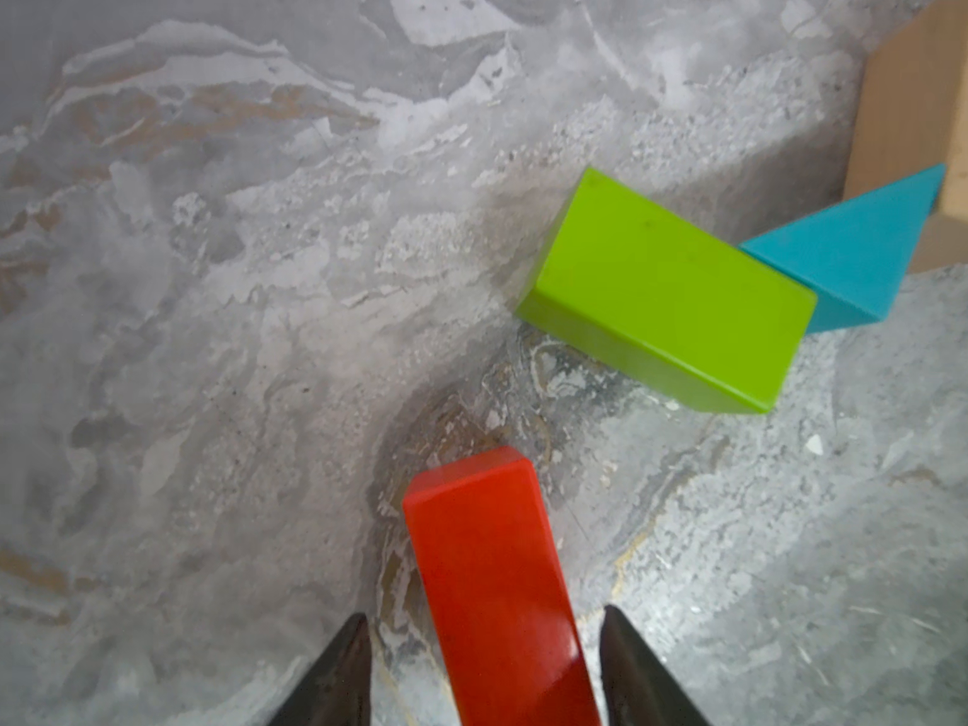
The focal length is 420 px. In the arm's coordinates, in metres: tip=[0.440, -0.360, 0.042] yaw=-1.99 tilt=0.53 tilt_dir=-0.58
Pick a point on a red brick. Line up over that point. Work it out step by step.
Red brick: pixel (479, 523)
Spot straight below the gripper: (485, 626)
Gap right in the picture ≈ -0.002 m
Gap up in the picture ≈ 0.024 m
Picture right, in the arm's axes = (cos(yaw), sin(yaw)) = (cos(-1.99), sin(-1.99)) = (-0.407, -0.913)
Picture up, in the arm's axes = (-sin(yaw), cos(yaw)) = (0.913, -0.407)
Move = gap right · picture right + gap up · picture up = -0.002 · (-0.407, -0.913) + 0.024 · (0.913, -0.407) = (0.023, -0.008) m
New position = tip + move = (0.440, -0.360) + (0.023, -0.008) = (0.463, -0.368) m
Distance to move = √(0.023² + (-0.008)²) = 0.024 m
Lined up before moving (within 0.02 m)? 0.024 ≥ 0.02, so no
